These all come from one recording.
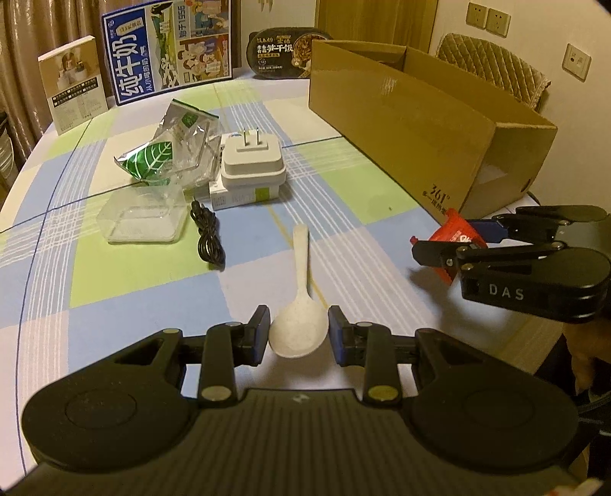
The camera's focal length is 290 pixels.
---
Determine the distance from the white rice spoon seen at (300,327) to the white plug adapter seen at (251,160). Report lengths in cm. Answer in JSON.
{"answer_cm": 16.8}
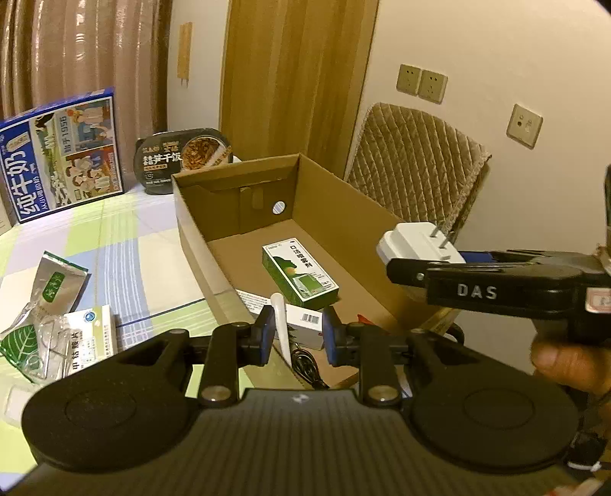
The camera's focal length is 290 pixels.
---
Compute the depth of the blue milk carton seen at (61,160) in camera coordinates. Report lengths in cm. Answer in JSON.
{"answer_cm": 39.9}
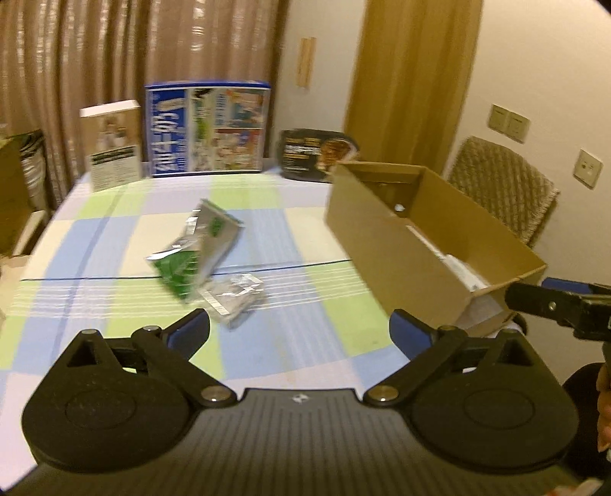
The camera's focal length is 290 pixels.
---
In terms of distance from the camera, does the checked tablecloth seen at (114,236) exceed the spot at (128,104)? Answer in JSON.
{"answer": false}
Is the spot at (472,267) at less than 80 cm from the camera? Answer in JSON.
{"answer": true}
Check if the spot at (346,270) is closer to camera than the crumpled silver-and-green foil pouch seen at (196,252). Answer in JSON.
{"answer": false}
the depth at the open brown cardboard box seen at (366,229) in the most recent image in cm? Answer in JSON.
{"answer_cm": 40.9}
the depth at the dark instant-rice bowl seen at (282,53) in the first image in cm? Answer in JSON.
{"answer_cm": 54.2}
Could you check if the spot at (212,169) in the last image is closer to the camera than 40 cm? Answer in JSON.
{"answer": false}
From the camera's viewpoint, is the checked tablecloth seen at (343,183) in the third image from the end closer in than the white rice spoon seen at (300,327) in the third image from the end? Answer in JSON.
{"answer": false}
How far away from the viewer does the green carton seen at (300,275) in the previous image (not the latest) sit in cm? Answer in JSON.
{"answer_cm": 37.2}
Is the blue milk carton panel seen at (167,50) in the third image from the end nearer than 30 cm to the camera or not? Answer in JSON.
{"answer": false}
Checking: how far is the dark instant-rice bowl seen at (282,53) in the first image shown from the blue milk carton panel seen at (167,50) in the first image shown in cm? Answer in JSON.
{"answer_cm": 25.7}
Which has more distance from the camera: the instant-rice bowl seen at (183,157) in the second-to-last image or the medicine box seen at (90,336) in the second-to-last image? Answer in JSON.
{"answer": "instant-rice bowl"}
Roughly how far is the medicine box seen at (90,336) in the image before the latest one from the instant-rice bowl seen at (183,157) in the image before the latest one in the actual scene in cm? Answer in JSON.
{"answer_cm": 39.9}
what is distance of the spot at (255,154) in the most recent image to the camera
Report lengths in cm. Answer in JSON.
{"answer_cm": 66.7}
